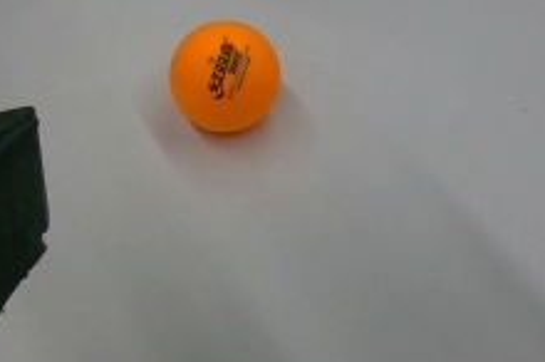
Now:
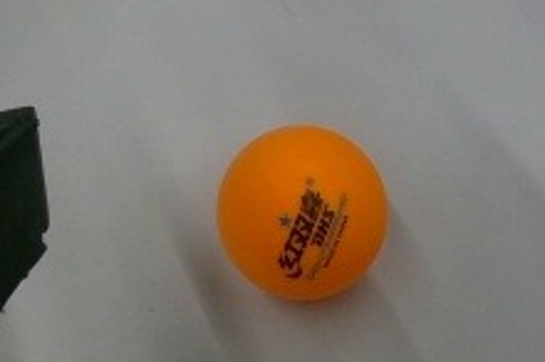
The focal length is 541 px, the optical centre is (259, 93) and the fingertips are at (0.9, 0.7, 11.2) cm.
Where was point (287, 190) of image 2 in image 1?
[212, 44]
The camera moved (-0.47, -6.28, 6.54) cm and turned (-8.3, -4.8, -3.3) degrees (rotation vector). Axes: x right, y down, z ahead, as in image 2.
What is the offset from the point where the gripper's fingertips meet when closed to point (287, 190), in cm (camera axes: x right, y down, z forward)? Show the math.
In image 1: (212, 44)
Lens distortion: small
With the camera's turn undone = (212, 44) rotated by (8.3, 4.8, 3.3) degrees = (262, -38)
Disparity in y = -38 - 190 = -228 px
Pixels from centre = -38 - 93 = -131 px
Depth = (focal length * move down - pixels from centre * move ahead) / disparity = (541 * (-6.28) - (-131) * 6.54) / (-228) = (-3397.48 - (-856.74)) / (-228) = -2540.74 / (-228) = 11.1 cm
Right of the camera = (x - centre x) * depth / focal length = (287 - 259) * 11.1 / 541 = 0.6 cm
Down from the camera = (y - centre y) * depth / focal length = (190 - 93) * 11.1 / 541 = 2.0 cm
Offset = (right, down, depth) - fingertips = (0.6, 2.0, 11.1) - (0.9, 0.7, 11.2) = (-0.3, 1.3, -0.1) cm
If I closed now, would that point be between the fingertips? maybe
